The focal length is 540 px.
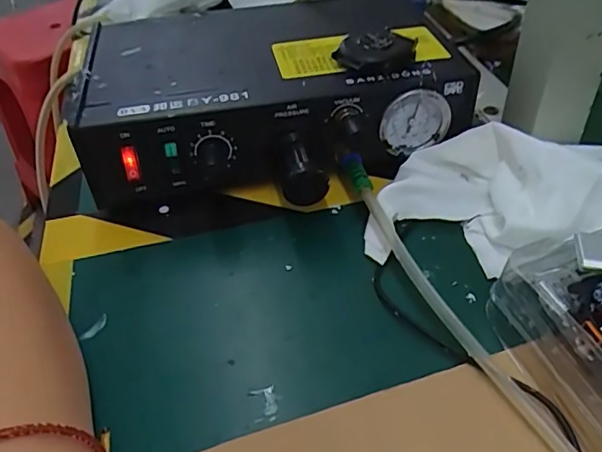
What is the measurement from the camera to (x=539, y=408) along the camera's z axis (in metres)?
0.222

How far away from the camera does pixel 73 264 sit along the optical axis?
0.304 metres

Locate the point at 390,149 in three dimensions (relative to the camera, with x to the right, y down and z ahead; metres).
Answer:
(0.056, -0.048, 0.341)

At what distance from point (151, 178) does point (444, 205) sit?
173 mm

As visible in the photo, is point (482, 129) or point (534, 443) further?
point (482, 129)

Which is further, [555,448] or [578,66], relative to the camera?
[578,66]

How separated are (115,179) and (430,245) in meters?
0.182

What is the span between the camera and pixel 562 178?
0.964 ft

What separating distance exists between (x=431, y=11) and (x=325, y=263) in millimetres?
339

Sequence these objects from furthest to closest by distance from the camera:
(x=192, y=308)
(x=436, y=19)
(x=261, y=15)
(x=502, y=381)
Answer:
(x=436, y=19), (x=261, y=15), (x=192, y=308), (x=502, y=381)

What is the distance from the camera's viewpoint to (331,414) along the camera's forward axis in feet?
0.755

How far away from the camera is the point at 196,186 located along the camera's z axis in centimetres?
33.1

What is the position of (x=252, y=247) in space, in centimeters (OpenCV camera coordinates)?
(-2.8, 1.2, 30.7)

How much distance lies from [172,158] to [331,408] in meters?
0.165

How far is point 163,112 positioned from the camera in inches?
11.85

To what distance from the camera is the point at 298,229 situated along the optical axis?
0.318 metres

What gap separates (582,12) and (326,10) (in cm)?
21.1

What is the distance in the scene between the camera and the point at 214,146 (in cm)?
31.7

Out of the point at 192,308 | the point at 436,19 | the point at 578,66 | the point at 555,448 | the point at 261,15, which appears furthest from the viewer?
the point at 436,19

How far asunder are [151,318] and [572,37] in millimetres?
281

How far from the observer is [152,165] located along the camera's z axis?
31.2 centimetres

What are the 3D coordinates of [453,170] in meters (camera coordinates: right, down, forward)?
(0.095, -0.035, 0.336)
